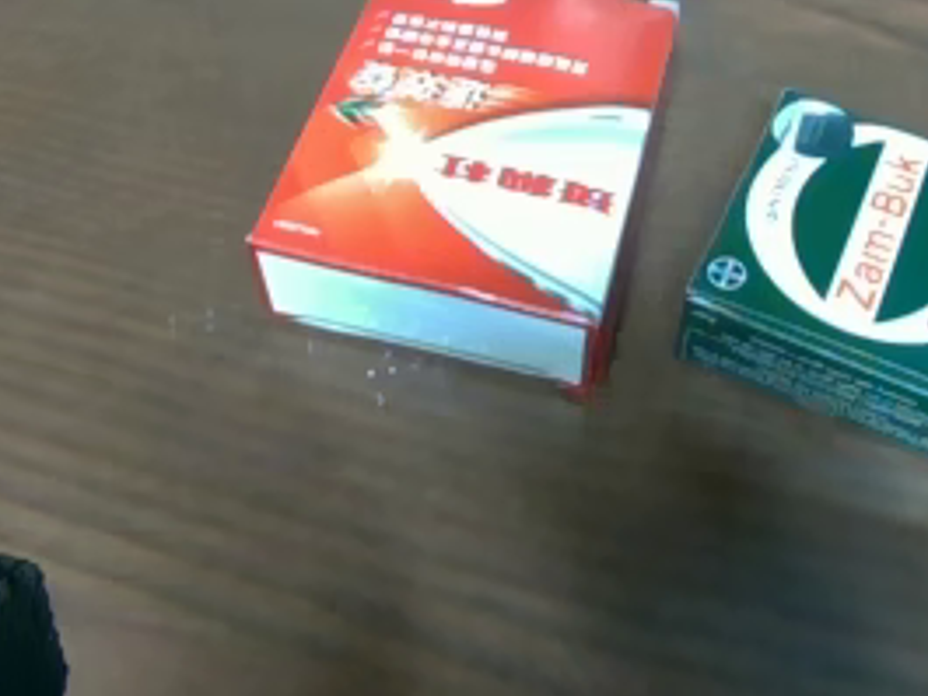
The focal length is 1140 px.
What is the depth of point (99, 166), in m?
0.266
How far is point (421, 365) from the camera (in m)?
0.238
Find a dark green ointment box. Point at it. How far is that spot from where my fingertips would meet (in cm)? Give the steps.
Where the fingertips would meet: at (558, 611), depth ≈ 9.5 cm
Dark green ointment box: at (866, 264), depth ≈ 22.7 cm
Forward = object depth - fingertip depth = 22.7 - 9.5 = 13.2 cm
Right of the fingertips ≈ 6.0 cm
Down from the fingertips ≈ -2.3 cm
Straight-line distance = sqrt(forward^2 + right^2 + down^2) = sqrt(13.2^2 + 6.0^2 + (-2.3)^2) = 14.7 cm
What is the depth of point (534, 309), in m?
0.215
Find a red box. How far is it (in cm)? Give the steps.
Position in the image: (446, 211)
Opposite edges: (309, 121), (633, 197)
Size in pixels = sqrt((633 - 309)^2 + (197 - 121)^2) = 333 px
Real size ≈ 6.9 cm
Depth = focal length * real size / size in pixels = 1140 * 6.9 / 333 = 23.6 cm
